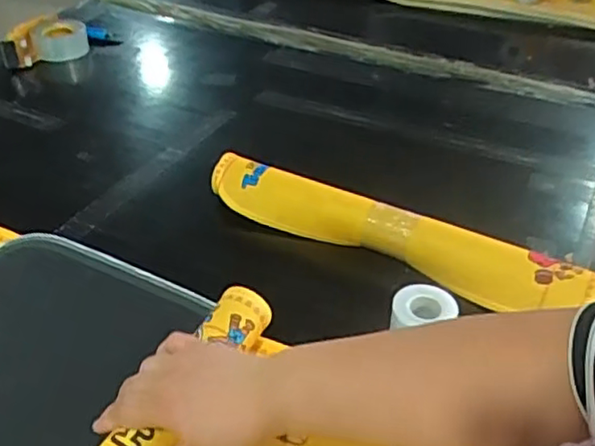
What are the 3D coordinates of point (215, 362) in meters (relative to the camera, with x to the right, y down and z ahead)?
(-0.061, 0.104, 0.465)

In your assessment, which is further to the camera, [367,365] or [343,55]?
[343,55]

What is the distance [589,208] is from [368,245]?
13.67 inches

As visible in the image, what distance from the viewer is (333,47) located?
136.0 cm

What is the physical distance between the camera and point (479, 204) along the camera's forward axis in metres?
0.941

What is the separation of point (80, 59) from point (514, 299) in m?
1.051

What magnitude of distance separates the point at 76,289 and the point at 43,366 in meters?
0.089

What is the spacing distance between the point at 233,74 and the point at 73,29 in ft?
1.260

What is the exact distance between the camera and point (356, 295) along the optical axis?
831 mm

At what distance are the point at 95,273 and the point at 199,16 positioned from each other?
1074 mm

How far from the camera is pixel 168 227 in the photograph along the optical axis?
86.0 cm

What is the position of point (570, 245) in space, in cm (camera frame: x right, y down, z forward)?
(36.9, 3.0, 85.8)

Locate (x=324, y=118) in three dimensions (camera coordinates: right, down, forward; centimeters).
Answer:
(4.9, -18.8, 113.3)

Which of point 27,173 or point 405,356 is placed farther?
point 27,173

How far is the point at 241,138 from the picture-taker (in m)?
1.160

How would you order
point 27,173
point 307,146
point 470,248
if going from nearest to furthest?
point 470,248, point 27,173, point 307,146

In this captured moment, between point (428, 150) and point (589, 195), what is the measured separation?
0.822 ft

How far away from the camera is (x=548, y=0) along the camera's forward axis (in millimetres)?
1402

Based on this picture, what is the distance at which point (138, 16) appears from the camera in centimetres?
159.1

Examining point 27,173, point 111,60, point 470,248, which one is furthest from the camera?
point 111,60

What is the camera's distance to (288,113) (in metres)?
1.147

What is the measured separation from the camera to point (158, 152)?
1042mm

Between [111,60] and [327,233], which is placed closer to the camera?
[327,233]
